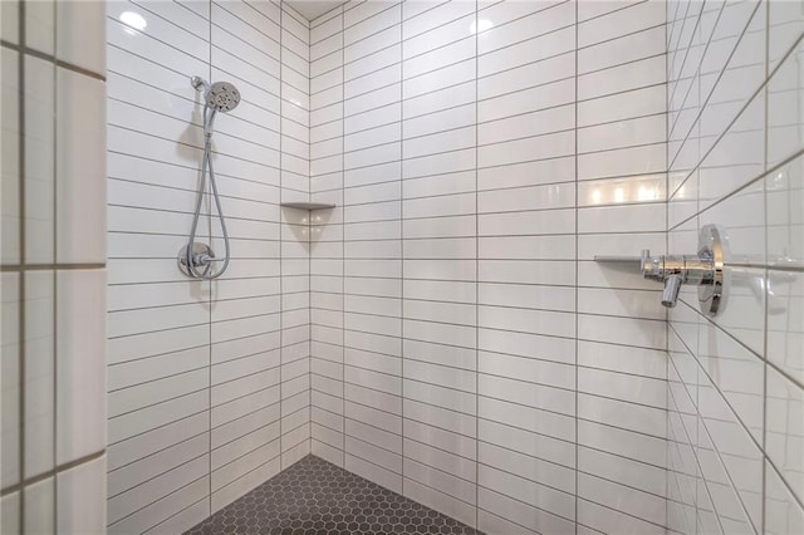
Can you tell if the spot at pixel 643,339 is closer to the camera than the handheld shower head @ 215,99? Yes or no? Yes
Can you tell if the spot at pixel 450,368 is closer to the camera than the spot at pixel 314,437? Yes or no? Yes
Can you tell if the spot at pixel 337,138 is closer to the camera than the chrome shower fixture @ 194,250? Yes or no? No
